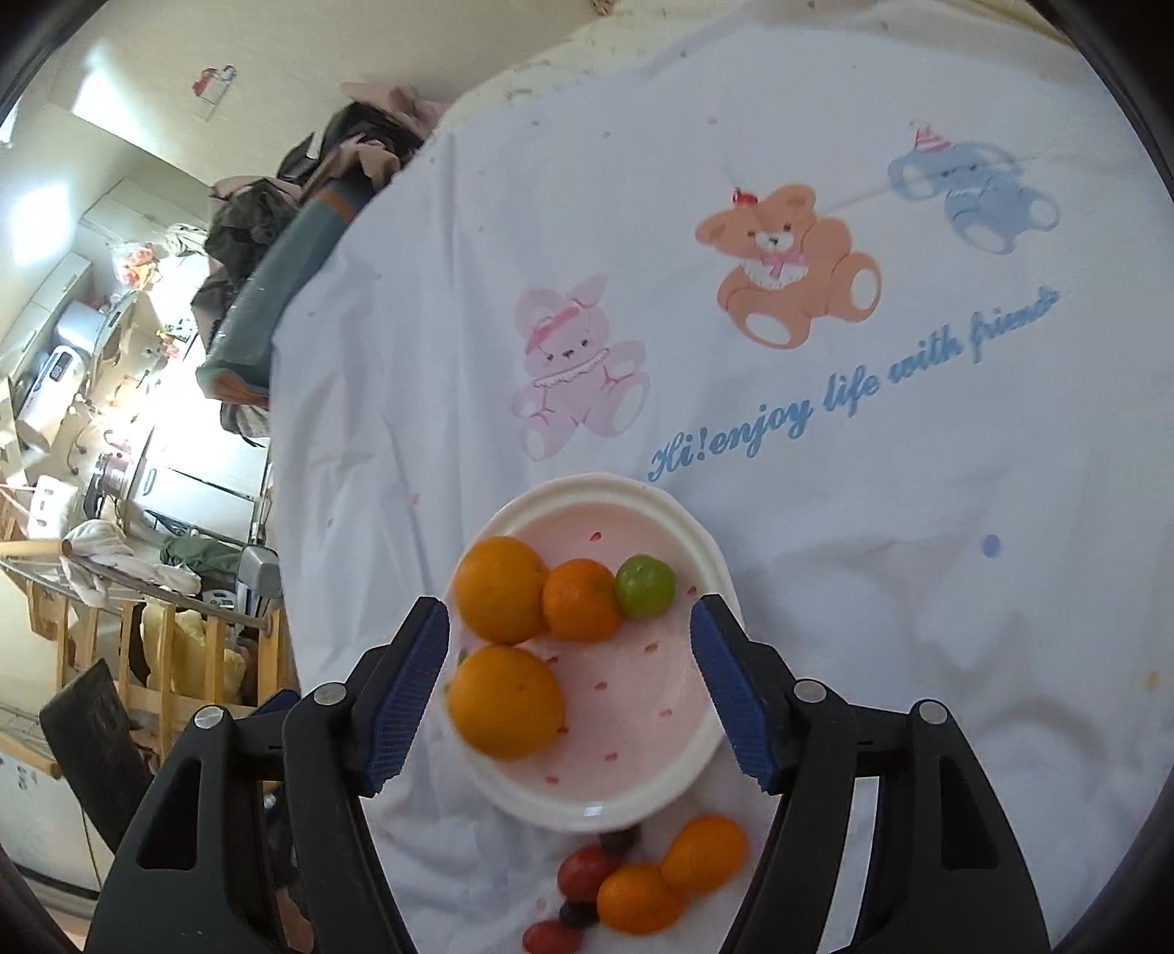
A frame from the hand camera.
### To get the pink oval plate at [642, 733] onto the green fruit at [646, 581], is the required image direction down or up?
Up.

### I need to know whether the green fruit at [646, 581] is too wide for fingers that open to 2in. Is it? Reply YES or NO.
NO.

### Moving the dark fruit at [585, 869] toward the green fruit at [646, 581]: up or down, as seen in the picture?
Up.

